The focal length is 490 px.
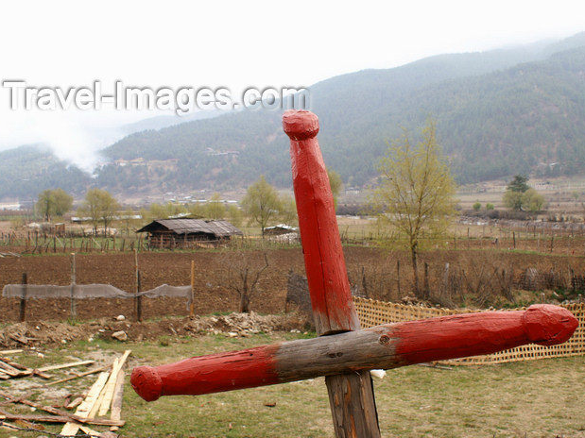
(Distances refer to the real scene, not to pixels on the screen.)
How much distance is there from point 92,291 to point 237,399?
6.86 metres

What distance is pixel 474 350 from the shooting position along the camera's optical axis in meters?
2.41

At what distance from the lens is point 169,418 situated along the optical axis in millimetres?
7765

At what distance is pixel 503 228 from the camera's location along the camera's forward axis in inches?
2475

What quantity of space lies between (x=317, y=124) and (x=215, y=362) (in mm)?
1397

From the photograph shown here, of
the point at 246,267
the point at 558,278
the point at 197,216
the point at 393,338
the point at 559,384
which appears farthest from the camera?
the point at 197,216

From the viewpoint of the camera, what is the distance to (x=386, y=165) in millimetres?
21325

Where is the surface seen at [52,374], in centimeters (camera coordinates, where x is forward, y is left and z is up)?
(913, 451, -292)

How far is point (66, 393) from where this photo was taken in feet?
27.2

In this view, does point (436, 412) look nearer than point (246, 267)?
Yes

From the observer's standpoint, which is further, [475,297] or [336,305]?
[475,297]

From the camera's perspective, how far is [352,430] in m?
2.58

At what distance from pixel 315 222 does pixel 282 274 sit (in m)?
22.4

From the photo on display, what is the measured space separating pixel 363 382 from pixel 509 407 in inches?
271

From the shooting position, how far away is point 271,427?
7.60 m

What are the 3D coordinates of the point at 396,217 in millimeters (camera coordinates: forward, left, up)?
(20818, -4361, 59)

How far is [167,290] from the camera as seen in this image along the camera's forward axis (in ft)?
47.4

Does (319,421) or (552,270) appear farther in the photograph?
(552,270)

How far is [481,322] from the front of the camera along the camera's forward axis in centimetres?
241

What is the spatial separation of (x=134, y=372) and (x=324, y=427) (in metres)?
5.75

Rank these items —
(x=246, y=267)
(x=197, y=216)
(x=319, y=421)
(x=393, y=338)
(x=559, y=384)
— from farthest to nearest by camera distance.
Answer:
(x=197, y=216), (x=246, y=267), (x=559, y=384), (x=319, y=421), (x=393, y=338)

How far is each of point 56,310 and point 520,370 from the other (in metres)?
13.3

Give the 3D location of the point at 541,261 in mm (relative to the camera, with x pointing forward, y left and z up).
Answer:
(29819, -14823, -2511)
